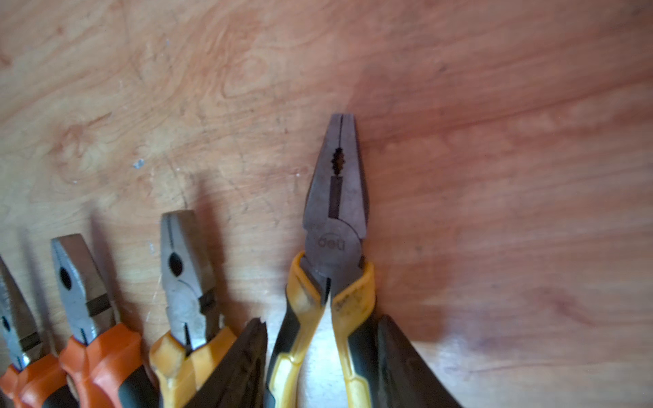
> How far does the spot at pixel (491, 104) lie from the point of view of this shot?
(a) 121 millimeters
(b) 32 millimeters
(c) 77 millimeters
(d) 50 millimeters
c
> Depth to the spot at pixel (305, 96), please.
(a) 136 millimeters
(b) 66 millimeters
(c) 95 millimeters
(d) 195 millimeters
c
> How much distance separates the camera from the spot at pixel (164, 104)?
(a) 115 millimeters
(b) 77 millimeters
a
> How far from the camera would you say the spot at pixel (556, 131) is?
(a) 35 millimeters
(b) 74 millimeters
b
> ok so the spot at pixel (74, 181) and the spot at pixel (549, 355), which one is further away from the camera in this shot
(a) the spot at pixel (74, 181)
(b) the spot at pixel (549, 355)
a
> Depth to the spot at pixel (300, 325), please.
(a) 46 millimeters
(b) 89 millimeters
b
